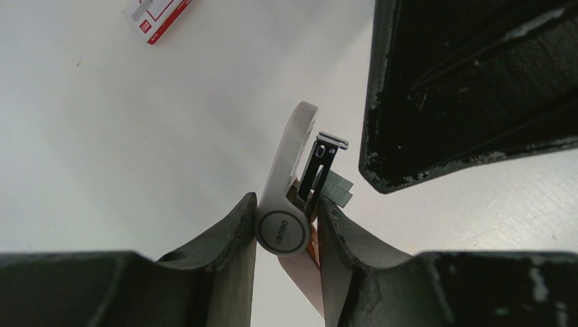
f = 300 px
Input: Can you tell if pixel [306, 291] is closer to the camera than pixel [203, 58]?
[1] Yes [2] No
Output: [1] Yes
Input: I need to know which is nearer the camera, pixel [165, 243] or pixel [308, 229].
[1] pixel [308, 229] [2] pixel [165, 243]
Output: [1] pixel [308, 229]
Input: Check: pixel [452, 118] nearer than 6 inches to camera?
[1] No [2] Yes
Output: [2] Yes
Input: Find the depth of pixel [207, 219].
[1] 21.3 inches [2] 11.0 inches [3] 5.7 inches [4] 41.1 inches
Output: [2] 11.0 inches
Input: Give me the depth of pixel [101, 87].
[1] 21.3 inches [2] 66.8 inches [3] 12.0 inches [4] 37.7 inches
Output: [3] 12.0 inches
